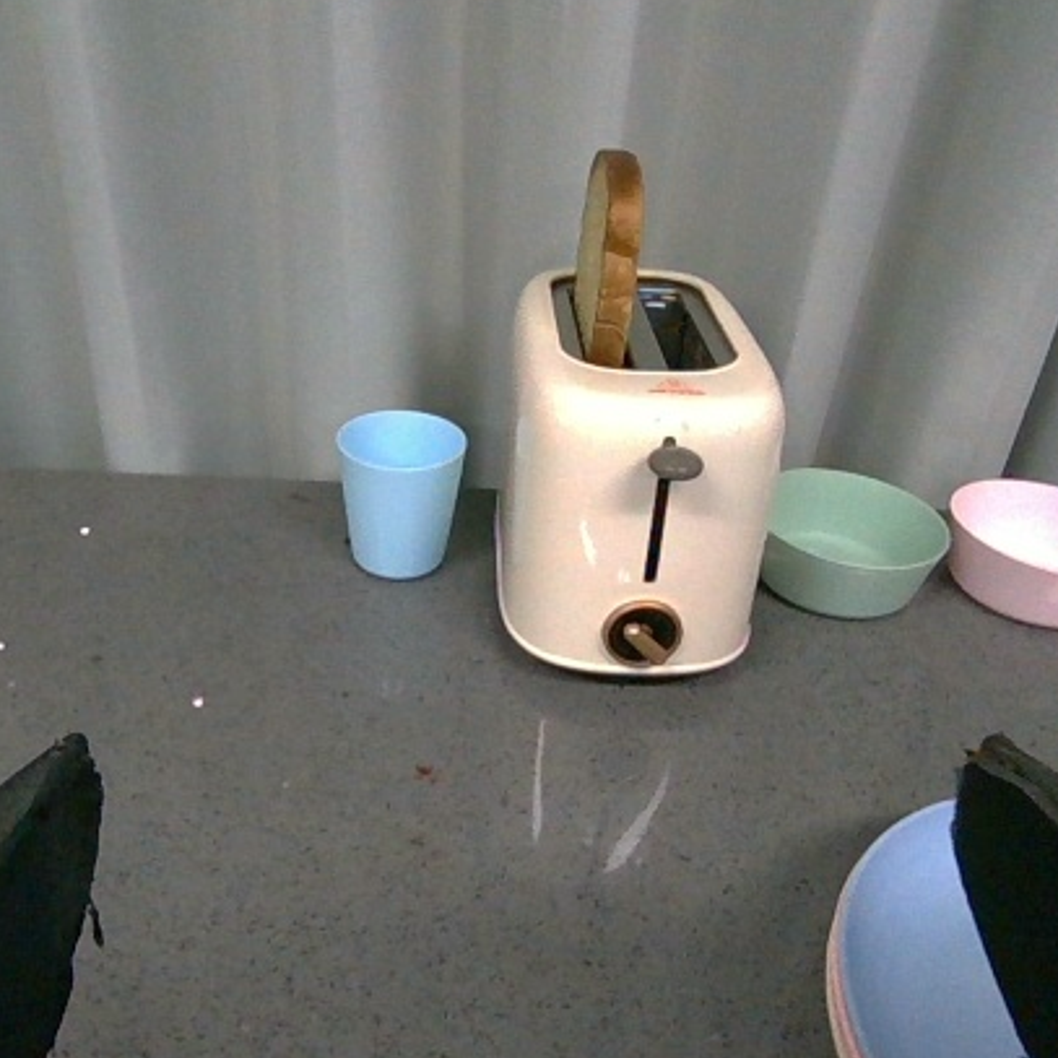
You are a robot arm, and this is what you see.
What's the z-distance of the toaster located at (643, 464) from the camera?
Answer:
The camera is 48.6 centimeters from the toaster located at (643, 464).
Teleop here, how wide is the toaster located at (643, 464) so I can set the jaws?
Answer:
It's about 13.2 centimeters across.
